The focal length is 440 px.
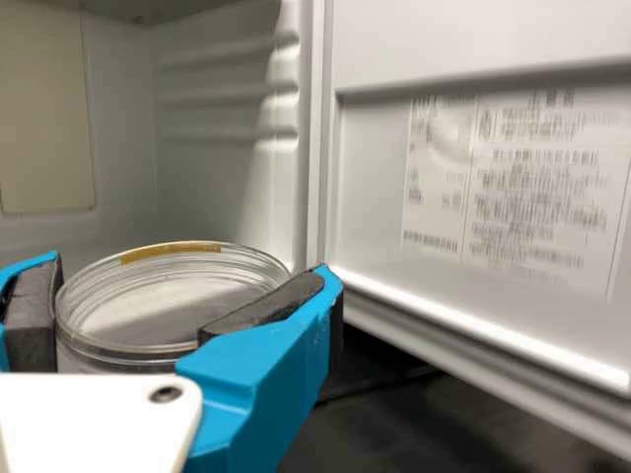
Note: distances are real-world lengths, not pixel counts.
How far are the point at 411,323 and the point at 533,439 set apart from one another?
0.382ft

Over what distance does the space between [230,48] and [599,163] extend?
0.396m

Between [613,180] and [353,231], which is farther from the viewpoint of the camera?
[353,231]

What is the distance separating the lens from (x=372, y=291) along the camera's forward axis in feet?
1.278

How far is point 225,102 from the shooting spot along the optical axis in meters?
0.520

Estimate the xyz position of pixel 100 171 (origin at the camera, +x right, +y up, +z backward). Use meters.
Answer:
(-0.266, 0.076, -0.560)

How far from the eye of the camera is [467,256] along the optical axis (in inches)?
12.39

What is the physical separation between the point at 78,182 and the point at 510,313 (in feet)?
1.636

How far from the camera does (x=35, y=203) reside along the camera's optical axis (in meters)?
0.515

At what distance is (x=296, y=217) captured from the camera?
45.7cm

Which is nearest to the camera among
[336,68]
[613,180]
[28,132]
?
[613,180]

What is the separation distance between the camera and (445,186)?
324 mm

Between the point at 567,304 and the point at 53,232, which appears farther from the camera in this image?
the point at 53,232

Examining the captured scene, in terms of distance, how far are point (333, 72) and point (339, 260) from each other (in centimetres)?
17.5

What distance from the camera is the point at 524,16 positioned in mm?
264

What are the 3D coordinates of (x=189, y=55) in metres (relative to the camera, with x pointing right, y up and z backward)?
(-0.151, 0.219, -0.552)

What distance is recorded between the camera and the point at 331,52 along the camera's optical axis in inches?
15.74

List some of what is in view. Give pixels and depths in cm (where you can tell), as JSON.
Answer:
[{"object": "white chamber", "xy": [119, 129], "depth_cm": 56.6}, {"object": "dish", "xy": [169, 281]}]
